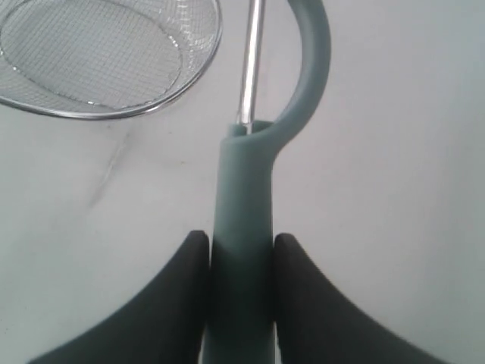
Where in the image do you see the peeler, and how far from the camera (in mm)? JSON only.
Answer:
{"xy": [242, 190], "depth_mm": 109}

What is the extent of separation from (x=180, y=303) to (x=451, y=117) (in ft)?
1.171

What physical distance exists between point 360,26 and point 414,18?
0.059 m

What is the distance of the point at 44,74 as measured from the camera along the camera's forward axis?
0.390 metres

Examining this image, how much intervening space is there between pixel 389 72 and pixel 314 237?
0.187 meters

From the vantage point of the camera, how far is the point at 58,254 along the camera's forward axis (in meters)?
0.325

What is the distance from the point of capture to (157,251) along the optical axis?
322 mm

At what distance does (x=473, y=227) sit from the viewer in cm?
31.9

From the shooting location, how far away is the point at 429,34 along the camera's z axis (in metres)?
0.397

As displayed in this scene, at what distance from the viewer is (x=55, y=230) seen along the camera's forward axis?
13.09 inches

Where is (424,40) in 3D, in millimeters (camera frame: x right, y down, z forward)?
(191, -132, 394)

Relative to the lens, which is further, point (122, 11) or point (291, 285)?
point (122, 11)

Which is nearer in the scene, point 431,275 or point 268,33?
point 431,275

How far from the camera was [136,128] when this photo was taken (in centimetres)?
36.7

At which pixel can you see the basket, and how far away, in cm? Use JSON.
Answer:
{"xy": [193, 76], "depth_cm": 31.0}

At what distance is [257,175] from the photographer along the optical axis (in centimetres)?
11.1

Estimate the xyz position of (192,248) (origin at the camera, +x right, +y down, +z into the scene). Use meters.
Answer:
(-0.014, 0.023, 0.106)

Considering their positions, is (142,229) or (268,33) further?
(268,33)

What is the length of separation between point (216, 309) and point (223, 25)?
362mm
